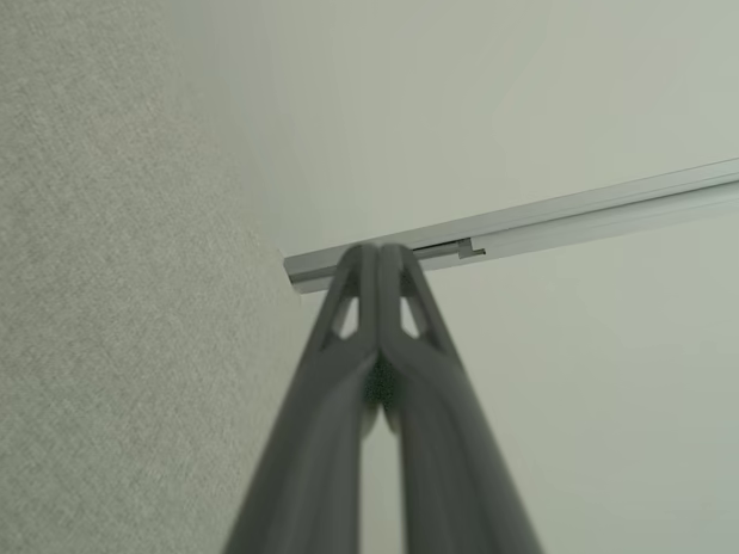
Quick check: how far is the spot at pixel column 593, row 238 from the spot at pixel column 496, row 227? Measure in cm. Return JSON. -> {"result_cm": 12.5}
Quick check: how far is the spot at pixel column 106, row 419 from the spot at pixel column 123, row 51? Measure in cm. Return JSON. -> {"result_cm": 18.2}
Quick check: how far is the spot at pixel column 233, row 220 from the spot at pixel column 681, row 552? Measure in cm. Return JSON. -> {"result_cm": 100.1}
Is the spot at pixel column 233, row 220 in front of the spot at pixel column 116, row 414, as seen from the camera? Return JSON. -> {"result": false}
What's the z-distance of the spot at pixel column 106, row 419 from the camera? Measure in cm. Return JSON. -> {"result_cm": 23.2}
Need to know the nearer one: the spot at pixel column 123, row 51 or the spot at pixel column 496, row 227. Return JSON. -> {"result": "spot at pixel column 123, row 51"}
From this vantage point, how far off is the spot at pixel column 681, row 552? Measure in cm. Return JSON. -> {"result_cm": 99.7}
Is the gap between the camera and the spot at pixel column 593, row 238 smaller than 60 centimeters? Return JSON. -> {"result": false}
